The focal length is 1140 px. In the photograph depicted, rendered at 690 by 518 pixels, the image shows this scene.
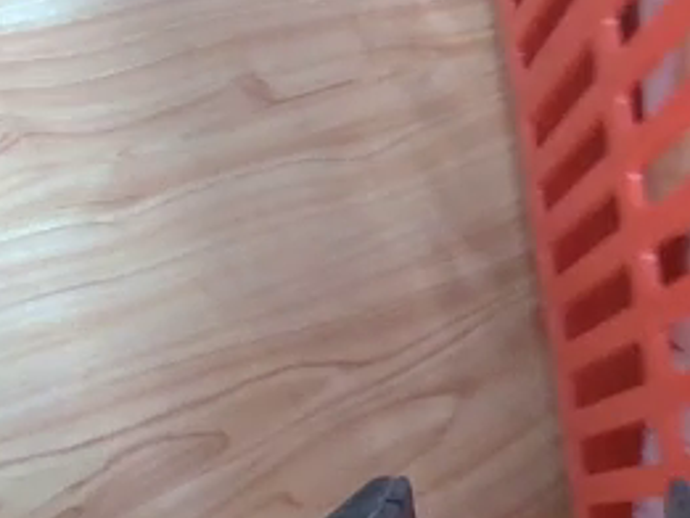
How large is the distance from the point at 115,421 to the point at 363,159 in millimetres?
80

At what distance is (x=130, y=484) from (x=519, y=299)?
9.6 cm

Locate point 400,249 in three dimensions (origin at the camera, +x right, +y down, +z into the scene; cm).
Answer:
(1.3, -0.2, 26.0)

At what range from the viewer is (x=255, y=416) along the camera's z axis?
242 mm

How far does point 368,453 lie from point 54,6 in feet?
0.374

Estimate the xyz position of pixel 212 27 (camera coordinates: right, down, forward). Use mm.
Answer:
(-27, -50, 264)

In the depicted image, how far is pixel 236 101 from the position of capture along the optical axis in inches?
10.26

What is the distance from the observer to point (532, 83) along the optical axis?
248 millimetres

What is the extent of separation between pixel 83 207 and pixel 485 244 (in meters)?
0.088

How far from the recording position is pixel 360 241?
259 millimetres

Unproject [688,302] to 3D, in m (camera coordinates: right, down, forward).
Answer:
(0.059, 0.007, 0.189)

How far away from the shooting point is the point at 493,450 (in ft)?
0.827

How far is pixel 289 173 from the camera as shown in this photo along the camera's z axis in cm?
25.9

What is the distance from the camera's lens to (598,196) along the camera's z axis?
0.718ft

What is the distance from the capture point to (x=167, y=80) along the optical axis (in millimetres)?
258

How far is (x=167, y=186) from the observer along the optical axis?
252 millimetres
